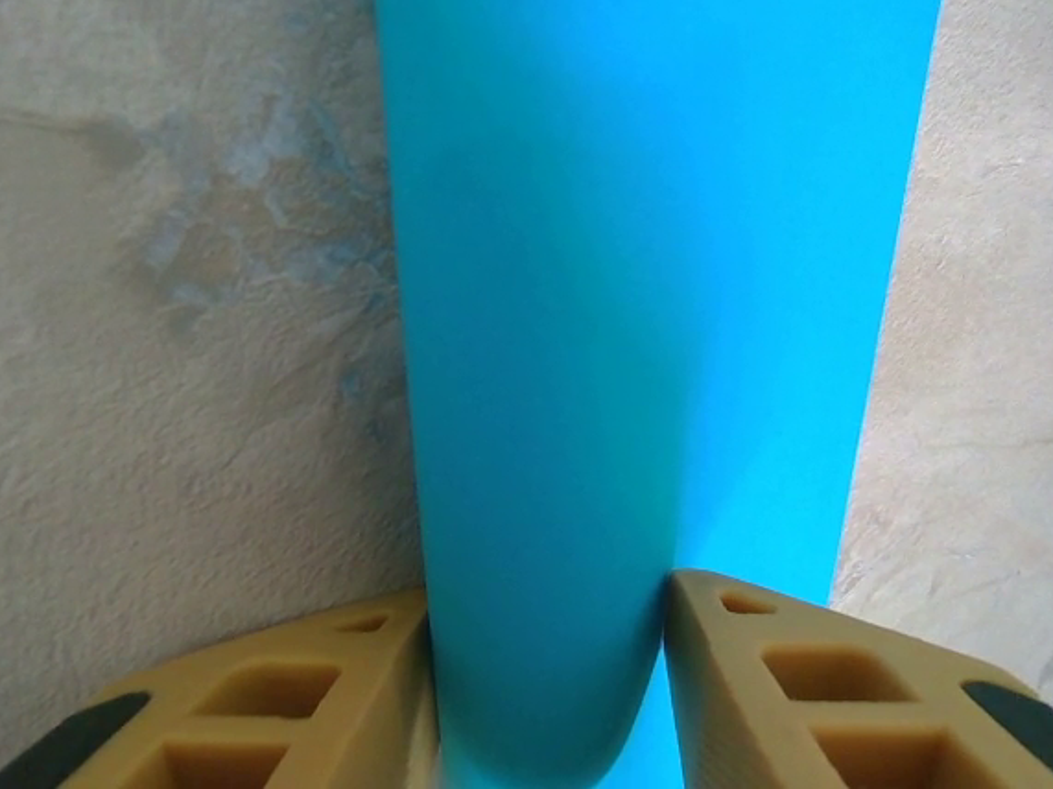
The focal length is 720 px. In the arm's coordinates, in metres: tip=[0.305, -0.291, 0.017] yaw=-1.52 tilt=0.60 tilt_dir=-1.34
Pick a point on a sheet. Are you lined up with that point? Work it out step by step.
Sheet: at (637, 273)
Going straight down, the gripper lands at: (544, 604)
Offset right in the picture ~ 0.008 m
Offset up in the picture ~ 0.045 m
Picture right, in the arm's axes = (cos(yaw), sin(yaw)) = (cos(-1.52), sin(-1.52)) = (0.051, -0.999)
Picture up, in the arm's axes = (-sin(yaw), cos(yaw)) = (0.999, 0.051)
Move = offset right * picture right + offset up * picture up = 0.008 * (0.051, -0.999) + 0.045 * (0.999, 0.051) = (0.045, -0.006) m
Target = tip + move = (0.305, -0.291) + (0.045, -0.006) = (0.350, -0.297) m
Distance to move = sqrt(0.045**2 + (-0.006)**2) = 0.045 m
Lined up (within 0.02 m)? 0.045 >= 0.02, so no
